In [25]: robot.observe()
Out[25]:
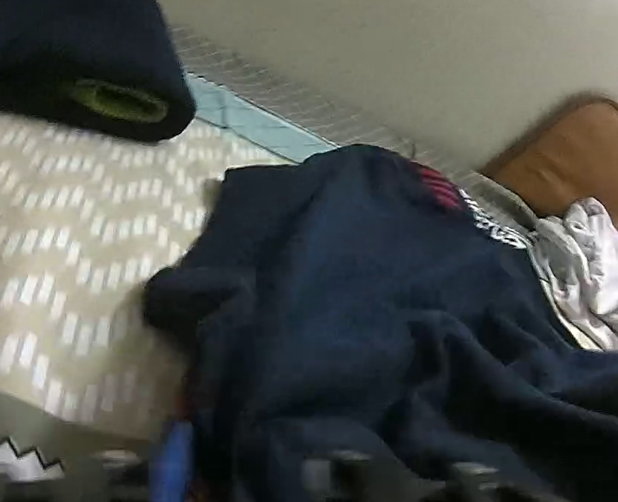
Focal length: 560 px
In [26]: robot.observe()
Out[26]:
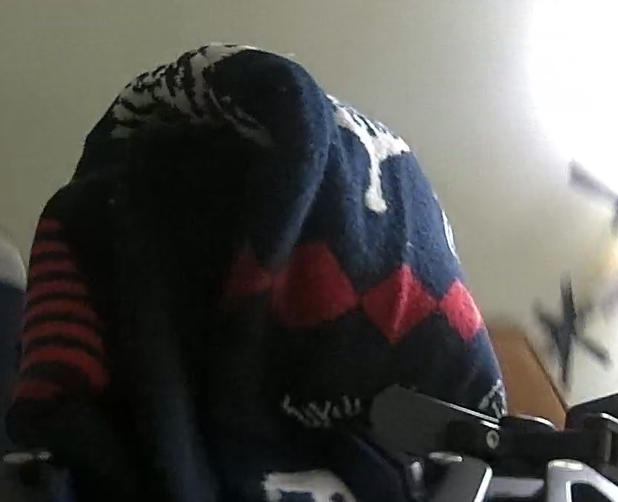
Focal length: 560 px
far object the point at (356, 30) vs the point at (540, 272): point at (540, 272)
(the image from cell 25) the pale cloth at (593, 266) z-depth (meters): 0.582
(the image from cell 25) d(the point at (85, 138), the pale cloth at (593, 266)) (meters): 0.540
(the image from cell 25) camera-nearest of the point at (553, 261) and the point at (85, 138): point at (85, 138)
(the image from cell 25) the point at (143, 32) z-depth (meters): 0.340
